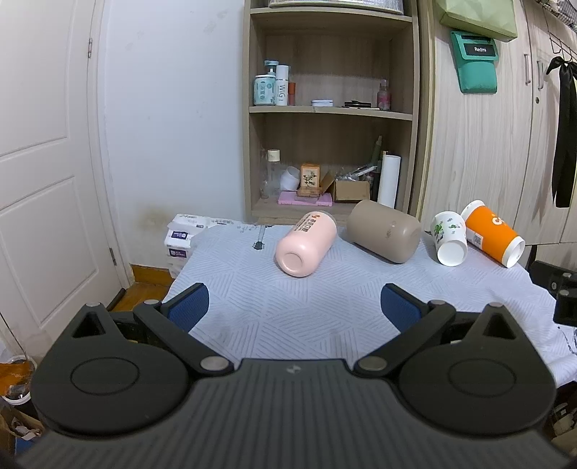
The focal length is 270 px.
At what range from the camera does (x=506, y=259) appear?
35.3cm

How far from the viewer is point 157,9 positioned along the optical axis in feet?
2.73

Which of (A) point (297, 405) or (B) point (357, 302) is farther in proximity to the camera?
(B) point (357, 302)

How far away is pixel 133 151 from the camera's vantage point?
111.6 cm

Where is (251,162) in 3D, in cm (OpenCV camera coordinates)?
(-11.8, -17.2, 76.8)

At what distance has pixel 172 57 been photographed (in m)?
0.94

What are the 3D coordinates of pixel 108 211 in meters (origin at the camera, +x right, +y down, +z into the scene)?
(-0.963, -0.057, 1.180)

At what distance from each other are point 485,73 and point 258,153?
0.73 metres

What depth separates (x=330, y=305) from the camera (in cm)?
30.3

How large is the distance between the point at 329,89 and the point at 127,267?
4.635 feet

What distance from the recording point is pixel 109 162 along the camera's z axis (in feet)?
3.73

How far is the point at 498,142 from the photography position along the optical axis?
0.58 meters

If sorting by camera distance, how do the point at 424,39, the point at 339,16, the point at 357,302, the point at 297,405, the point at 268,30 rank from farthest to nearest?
the point at 268,30, the point at 339,16, the point at 424,39, the point at 357,302, the point at 297,405

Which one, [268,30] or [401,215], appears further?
[268,30]

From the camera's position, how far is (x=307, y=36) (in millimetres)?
815

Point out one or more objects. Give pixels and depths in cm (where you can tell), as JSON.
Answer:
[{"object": "pale patterned tablecloth", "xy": [289, 318], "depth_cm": 28.2}, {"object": "white printed paper cup", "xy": [449, 238], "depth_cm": 36.7}, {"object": "taupe cup", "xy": [386, 231], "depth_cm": 37.1}, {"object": "white door", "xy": [47, 162]}, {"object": "pink cup", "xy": [305, 244], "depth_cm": 34.0}, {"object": "orange paper cup", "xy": [492, 233], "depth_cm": 38.5}]

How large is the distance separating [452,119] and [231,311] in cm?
68.7

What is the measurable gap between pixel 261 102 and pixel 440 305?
0.72 m
